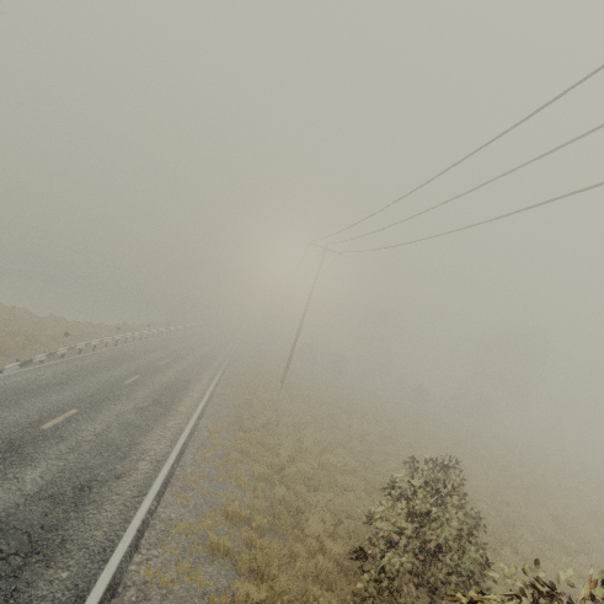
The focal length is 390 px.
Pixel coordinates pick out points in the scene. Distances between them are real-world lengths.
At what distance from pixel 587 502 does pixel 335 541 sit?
19353mm

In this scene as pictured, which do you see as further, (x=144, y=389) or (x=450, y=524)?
(x=144, y=389)

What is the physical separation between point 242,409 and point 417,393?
105 ft

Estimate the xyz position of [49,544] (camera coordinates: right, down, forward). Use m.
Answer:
(-4.43, 4.35, 7.32)

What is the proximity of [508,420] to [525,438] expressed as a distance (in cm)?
2274

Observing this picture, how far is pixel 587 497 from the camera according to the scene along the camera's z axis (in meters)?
21.8

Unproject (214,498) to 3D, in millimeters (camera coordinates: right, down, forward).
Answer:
(-2350, 5482, 10948)

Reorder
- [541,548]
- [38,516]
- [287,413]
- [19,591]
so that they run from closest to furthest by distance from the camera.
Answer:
[19,591] → [38,516] → [541,548] → [287,413]

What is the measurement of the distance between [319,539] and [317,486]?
3447 millimetres

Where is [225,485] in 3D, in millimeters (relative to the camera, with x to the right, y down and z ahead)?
(-2238, 5589, 11955)

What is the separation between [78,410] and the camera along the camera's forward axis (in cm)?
1414

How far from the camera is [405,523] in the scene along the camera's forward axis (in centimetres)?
764

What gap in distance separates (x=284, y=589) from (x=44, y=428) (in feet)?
28.2

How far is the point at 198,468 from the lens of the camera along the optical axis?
41.6ft

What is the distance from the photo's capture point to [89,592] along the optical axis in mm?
6508

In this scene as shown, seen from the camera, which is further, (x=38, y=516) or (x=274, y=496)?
(x=274, y=496)

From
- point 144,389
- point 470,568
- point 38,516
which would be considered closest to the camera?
point 470,568

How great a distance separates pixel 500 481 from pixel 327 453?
10.7m

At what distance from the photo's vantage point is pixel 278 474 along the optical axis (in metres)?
14.1

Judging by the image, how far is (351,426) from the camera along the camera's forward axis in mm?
23518

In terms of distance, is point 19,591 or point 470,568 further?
point 470,568
